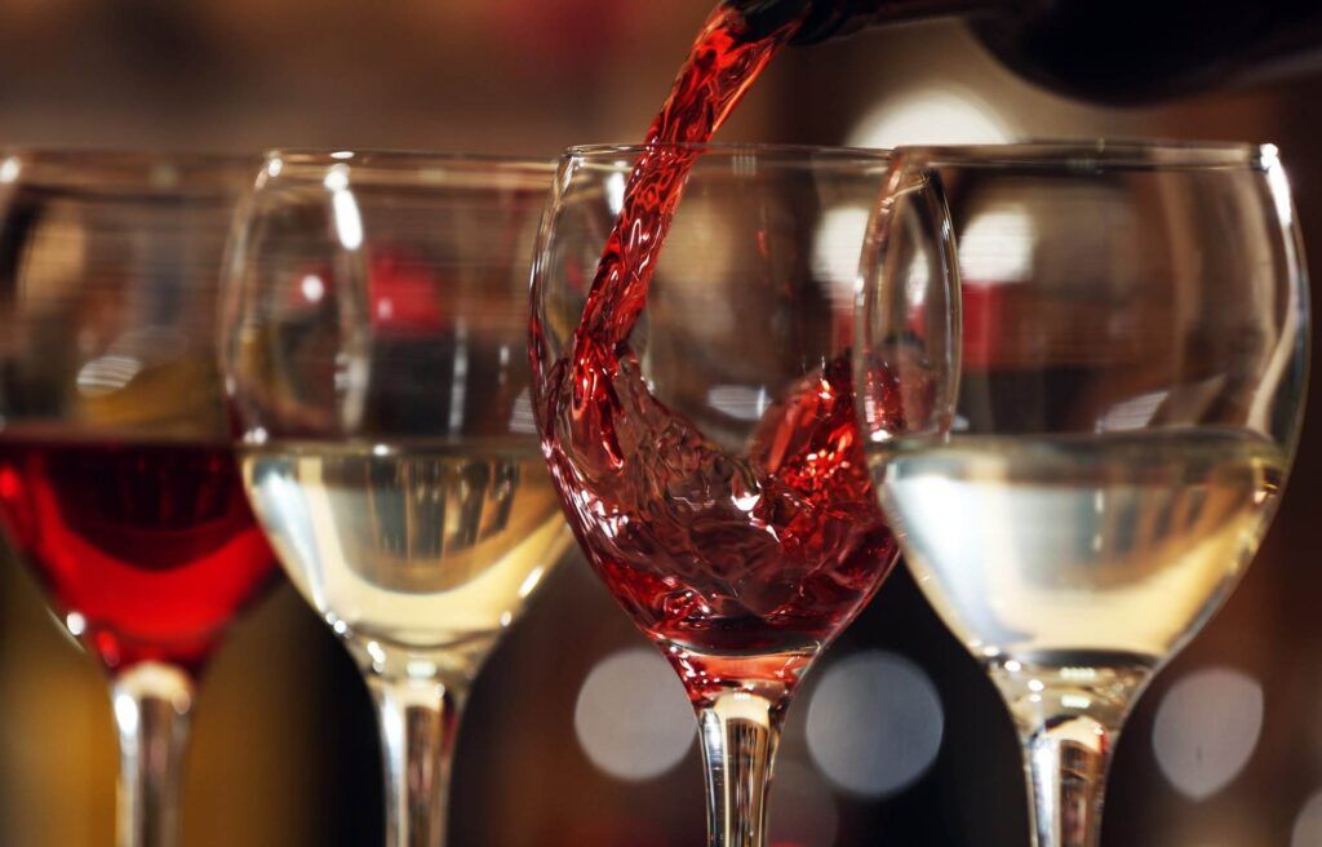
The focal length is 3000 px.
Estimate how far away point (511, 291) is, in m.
0.624
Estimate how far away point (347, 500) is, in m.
0.623
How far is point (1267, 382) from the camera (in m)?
0.499
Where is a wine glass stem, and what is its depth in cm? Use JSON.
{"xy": [417, 754], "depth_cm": 64.5}
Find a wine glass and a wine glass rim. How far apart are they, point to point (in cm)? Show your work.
Wine glass: at (717, 430), depth ≈ 53.9 cm
Wine glass rim: at (1094, 155), depth ≈ 49.8 cm
Difference across the image ≈ 7.7 cm
Depth difference = 53.9 − 49.8 = 4.1 cm
Distance = √(difference across the image² + depth difference²) = √(7.7² + 4.1²) = 8.7 cm
